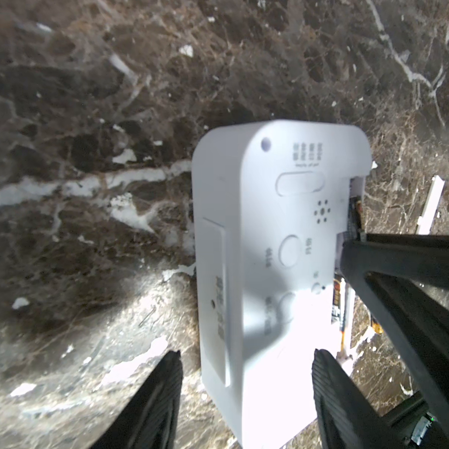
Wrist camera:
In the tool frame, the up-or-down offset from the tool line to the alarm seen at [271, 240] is 3.9 centimeters up.
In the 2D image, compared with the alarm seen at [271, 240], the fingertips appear lower.
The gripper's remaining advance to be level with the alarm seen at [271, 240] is 1.7 centimeters.
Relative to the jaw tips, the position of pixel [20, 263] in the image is higher.
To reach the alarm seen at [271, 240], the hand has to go right.
